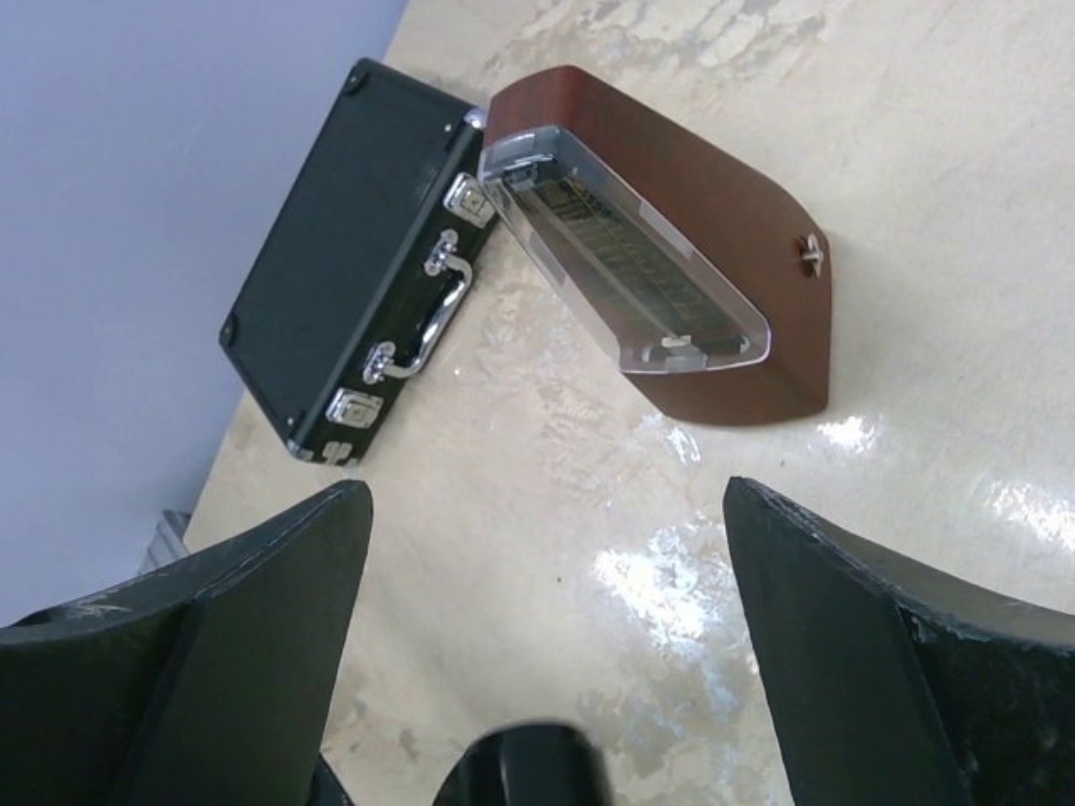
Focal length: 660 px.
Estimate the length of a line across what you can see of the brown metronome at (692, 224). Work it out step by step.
Physical size ~ 9.8 cm
Endpoints: (579, 316), (757, 173)
Size in pixels = sqrt((757 - 579)**2 + (316 - 173)**2) = 228 px
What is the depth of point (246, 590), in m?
0.09
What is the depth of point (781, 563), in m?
0.11
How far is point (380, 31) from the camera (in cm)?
68.5
